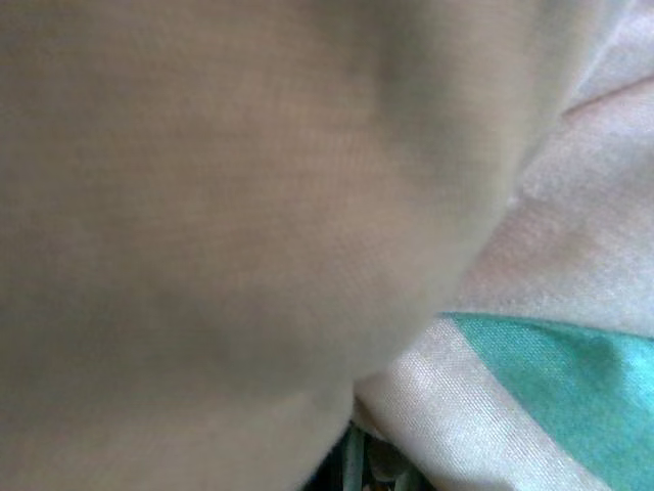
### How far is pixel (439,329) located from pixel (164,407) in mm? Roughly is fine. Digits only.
46

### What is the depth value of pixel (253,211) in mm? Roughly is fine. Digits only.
57

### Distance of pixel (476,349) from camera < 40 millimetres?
No.

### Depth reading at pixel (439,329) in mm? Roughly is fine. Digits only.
72

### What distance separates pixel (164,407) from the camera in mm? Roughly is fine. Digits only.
60

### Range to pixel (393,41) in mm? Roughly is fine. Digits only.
64

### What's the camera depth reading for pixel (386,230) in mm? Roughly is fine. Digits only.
65

